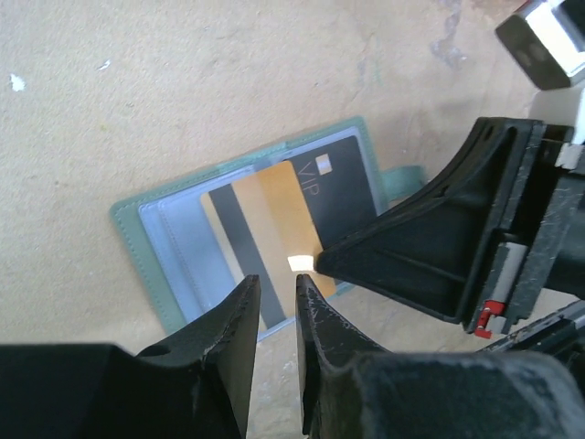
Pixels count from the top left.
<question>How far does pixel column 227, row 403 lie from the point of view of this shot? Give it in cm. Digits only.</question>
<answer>7.4</answer>
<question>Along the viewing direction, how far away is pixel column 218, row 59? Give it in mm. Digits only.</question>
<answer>193</answer>
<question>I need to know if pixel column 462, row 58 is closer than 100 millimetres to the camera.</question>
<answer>No</answer>
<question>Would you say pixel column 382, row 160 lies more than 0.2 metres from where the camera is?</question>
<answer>Yes</answer>
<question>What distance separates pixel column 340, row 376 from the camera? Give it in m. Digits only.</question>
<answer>0.042</answer>
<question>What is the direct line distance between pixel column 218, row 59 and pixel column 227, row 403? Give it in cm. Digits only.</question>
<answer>17.6</answer>
